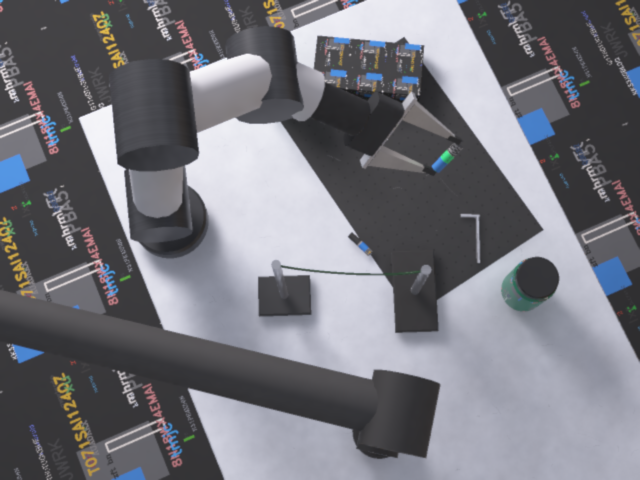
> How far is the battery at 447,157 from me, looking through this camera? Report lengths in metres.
1.37m
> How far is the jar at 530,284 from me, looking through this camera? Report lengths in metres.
1.38m
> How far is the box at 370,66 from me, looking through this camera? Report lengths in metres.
1.53m
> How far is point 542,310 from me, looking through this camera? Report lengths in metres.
1.49m
